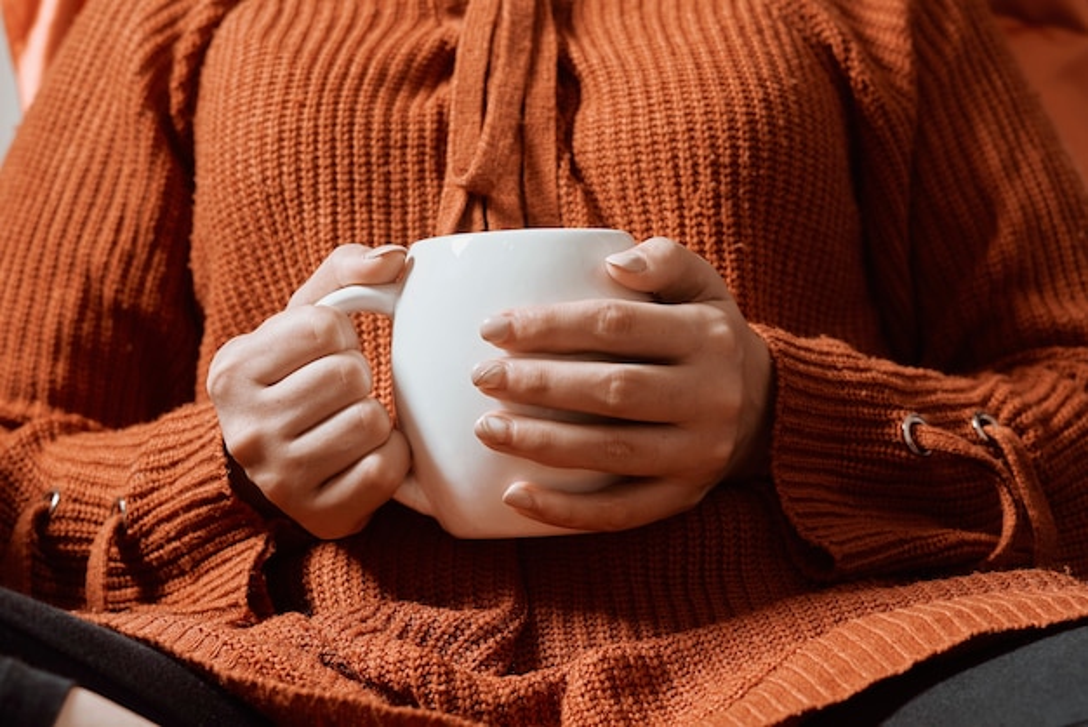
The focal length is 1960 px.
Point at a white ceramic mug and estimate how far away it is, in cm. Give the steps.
Location: (456, 350)
Endpoints: (445, 527), (501, 232)
Size in the image = sqrt((501 - 445)^2 + (527 - 232)^2) = 300 px
Actual size: about 10.2 cm
Depth = focal length * actual size / size in the image = 1960 * 10.2 / 300 = 66.6 cm
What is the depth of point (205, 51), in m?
0.885
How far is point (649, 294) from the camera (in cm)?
69.0
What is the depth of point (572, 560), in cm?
75.4
